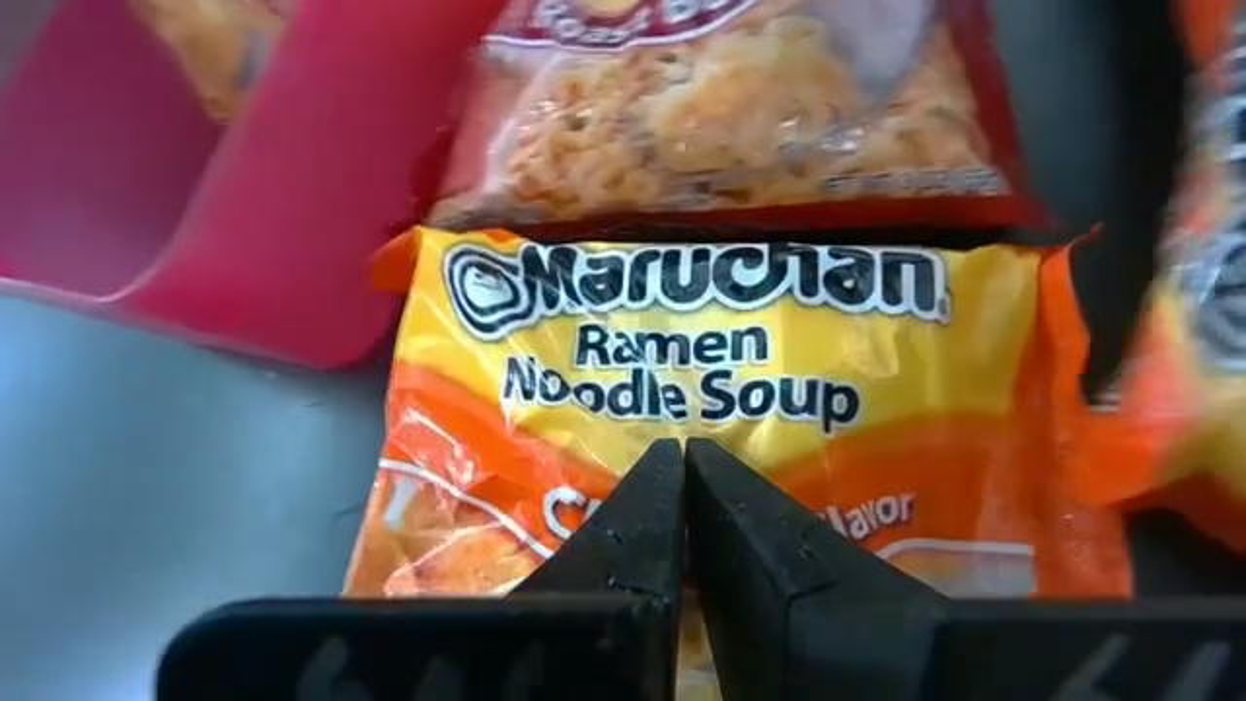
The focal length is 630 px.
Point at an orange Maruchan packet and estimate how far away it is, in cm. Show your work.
Position in the image: (832, 357)
Edges: (388, 412), (1046, 412)
Size in pixels = 1046 - 388 = 658 px
Physical size ~ 12.3 cm
Depth = focal length * physical size / size in pixels = 630 * 12.3 / 658 = 11.8 cm
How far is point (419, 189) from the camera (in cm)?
19.7
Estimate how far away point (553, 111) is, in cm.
13.9
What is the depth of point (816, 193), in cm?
12.1
